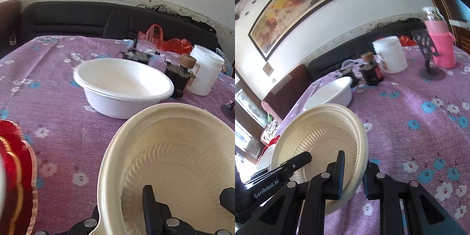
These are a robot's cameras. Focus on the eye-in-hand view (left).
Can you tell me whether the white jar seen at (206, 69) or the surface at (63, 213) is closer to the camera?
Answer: Comparing the white jar seen at (206, 69) and the surface at (63, 213), the smaller distance from the camera belongs to the surface at (63, 213).
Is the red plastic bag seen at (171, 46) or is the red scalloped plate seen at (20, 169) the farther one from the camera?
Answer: Comparing the red plastic bag seen at (171, 46) with the red scalloped plate seen at (20, 169), the object at greater depth is the red plastic bag.
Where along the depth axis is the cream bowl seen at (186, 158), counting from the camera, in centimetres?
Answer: The z-distance from the camera to the cream bowl seen at (186, 158) is 13.8 centimetres.
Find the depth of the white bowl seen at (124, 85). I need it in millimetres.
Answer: In this image, the depth of the white bowl seen at (124, 85) is roughly 306 millimetres.
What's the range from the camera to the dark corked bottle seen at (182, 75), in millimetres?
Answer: The estimated depth of the dark corked bottle seen at (182, 75) from the camera is 312 millimetres.
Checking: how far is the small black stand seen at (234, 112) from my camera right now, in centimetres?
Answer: The small black stand seen at (234, 112) lies at roughly 35.5 centimetres from the camera.
